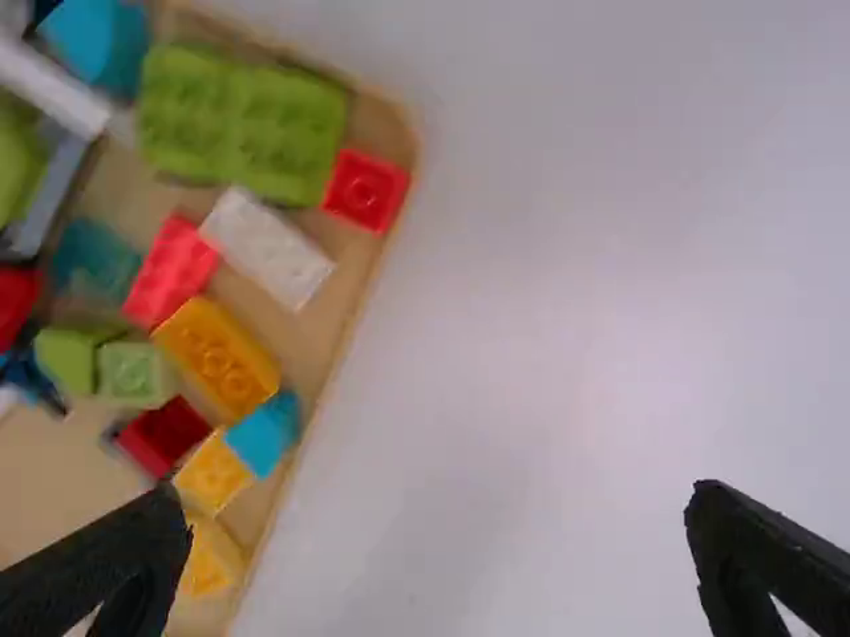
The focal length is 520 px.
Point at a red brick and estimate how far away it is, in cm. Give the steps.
Pixel: (365, 190)
Edges: (334, 176), (400, 206)
Size in the image = sqrt((400 - 334)^2 + (206 - 176)^2) = 72 px
Physical size: about 3.4 cm
Distance from the camera = focal length * physical size / size in the image = 520 * 3.4 / 72 = 24.6 cm
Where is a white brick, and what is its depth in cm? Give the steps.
Pixel: (267, 247)
Edges: (213, 207), (318, 291)
Size in the image = sqrt((318 - 213)^2 + (291 - 207)^2) = 134 px
Physical size: about 6.6 cm
Distance from the camera = focal length * physical size / size in the image = 520 * 6.6 / 134 = 25.6 cm
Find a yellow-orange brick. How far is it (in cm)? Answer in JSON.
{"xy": [219, 356], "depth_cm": 27.0}
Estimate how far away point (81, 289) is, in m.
0.282
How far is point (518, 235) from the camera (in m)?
0.265
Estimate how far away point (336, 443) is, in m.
0.304
